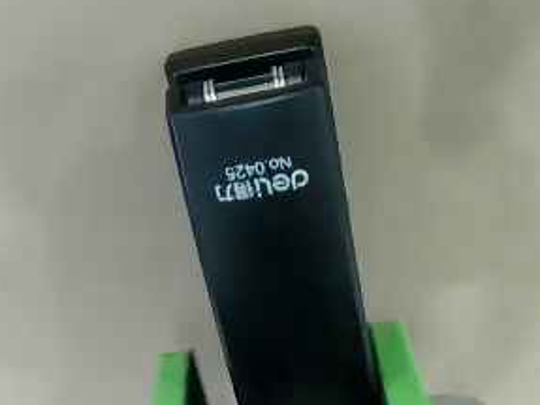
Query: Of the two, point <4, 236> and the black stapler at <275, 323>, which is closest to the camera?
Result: The black stapler at <275, 323>.
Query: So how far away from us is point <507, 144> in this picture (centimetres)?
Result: 15.7 centimetres.
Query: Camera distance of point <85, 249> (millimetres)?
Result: 165 millimetres.
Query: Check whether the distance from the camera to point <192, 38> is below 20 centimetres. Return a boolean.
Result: True
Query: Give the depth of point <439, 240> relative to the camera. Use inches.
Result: 6.7 inches.
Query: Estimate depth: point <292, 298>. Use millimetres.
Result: 120 millimetres.
